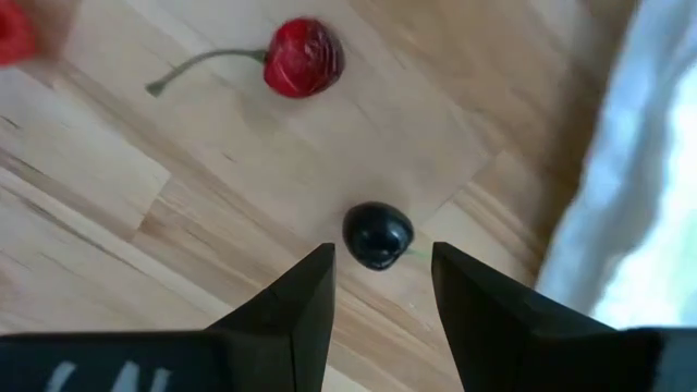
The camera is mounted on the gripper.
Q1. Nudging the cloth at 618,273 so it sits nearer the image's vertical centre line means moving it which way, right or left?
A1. Left

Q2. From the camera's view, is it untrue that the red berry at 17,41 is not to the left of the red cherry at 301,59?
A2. Yes

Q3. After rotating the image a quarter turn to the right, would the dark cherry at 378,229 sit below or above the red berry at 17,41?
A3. Below

